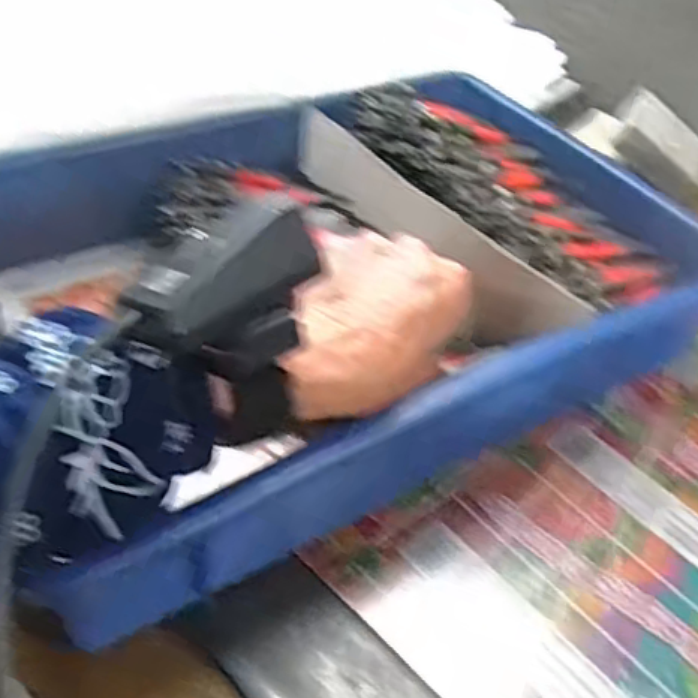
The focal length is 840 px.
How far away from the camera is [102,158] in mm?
498

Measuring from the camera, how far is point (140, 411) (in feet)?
0.895

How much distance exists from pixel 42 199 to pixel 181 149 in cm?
8.8

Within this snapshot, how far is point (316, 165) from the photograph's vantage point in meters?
0.581

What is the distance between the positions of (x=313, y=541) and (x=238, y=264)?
6.52 inches

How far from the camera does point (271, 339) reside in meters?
0.295

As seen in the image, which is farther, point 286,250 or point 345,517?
point 345,517

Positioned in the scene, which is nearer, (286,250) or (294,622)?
(286,250)

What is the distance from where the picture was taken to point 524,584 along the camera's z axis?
386 millimetres

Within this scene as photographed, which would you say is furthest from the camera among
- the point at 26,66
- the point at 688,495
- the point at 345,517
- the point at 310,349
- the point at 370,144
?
the point at 26,66

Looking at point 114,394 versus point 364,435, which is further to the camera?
point 364,435

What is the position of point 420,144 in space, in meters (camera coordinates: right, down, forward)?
(0.045, -0.127, 0.528)

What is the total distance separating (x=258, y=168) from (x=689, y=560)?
0.355 m

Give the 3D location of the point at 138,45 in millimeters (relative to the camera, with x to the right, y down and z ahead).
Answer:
(-215, -311, 885)

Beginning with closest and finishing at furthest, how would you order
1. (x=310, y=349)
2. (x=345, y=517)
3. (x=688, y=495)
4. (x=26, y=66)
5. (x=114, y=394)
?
(x=114, y=394), (x=310, y=349), (x=345, y=517), (x=688, y=495), (x=26, y=66)

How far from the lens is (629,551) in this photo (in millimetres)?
406

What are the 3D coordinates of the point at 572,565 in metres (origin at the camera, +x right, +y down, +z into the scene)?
(0.108, 0.104, 0.398)

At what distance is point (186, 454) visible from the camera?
0.288m

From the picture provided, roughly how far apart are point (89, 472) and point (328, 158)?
361 millimetres

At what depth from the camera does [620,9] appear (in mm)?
724

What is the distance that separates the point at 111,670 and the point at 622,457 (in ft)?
0.917

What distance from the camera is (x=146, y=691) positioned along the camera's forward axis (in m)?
0.329
